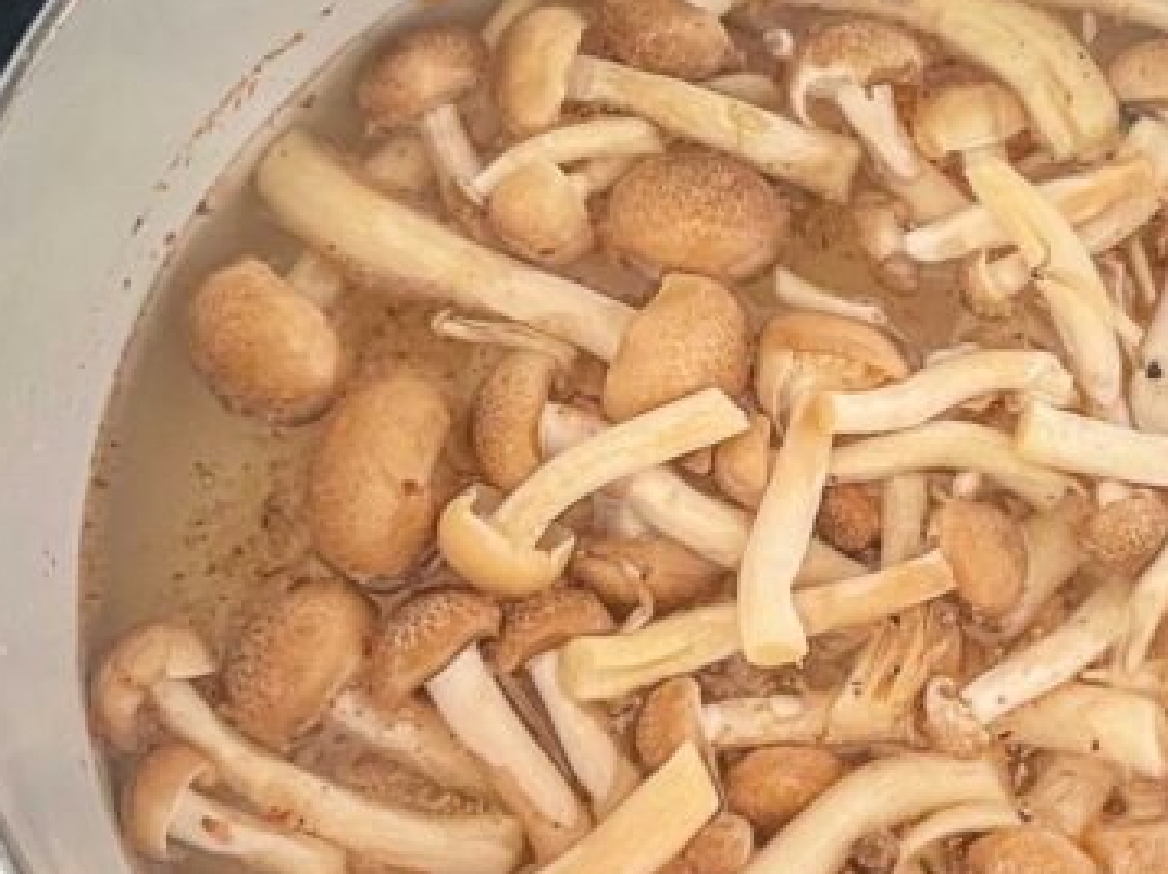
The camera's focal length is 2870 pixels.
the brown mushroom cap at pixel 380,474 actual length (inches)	0.9
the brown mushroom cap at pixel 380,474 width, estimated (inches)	0.6
